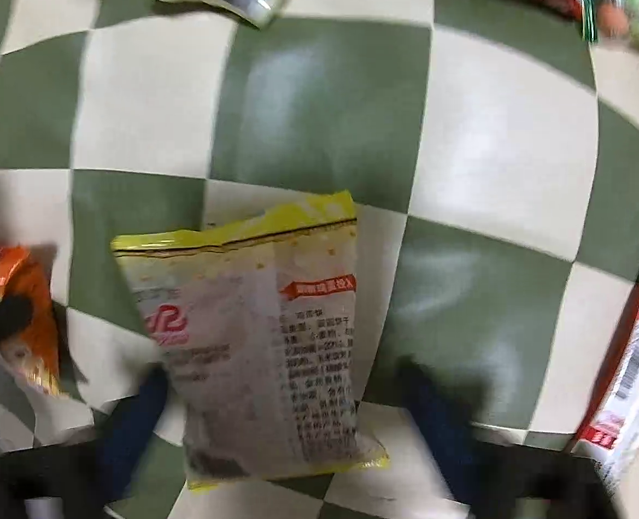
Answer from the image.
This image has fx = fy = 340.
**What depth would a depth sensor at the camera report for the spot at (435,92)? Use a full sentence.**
The spot at (435,92) sits 92 mm from the camera.

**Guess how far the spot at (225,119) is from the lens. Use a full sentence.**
The picture puts the spot at (225,119) at a depth of 102 mm.

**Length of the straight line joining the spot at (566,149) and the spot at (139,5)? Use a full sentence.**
The segment joining the spot at (566,149) and the spot at (139,5) has a length of 168 mm.

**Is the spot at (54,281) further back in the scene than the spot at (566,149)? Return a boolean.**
true

